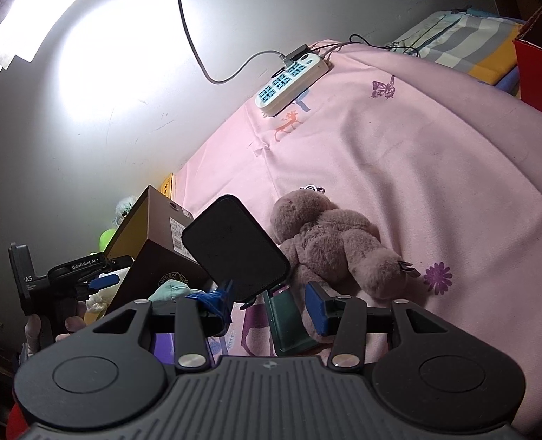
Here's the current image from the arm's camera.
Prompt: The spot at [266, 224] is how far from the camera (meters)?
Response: The photo places the spot at [266, 224] at a depth of 0.349 metres.

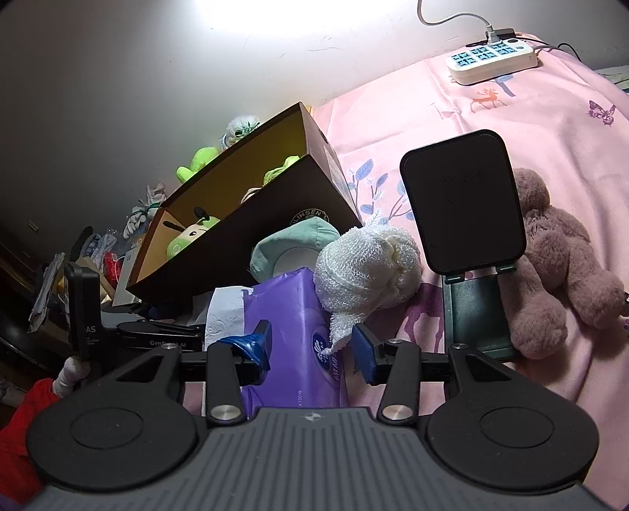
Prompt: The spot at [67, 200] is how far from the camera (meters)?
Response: The photo places the spot at [67, 200] at a depth of 0.954 metres.

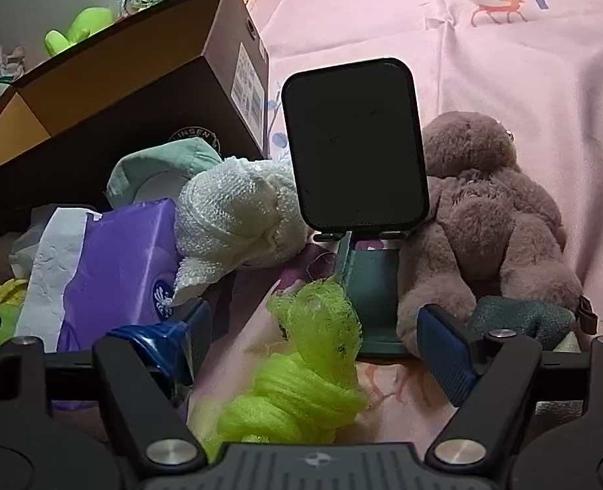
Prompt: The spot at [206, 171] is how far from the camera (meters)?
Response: The photo places the spot at [206, 171] at a depth of 0.310 metres.

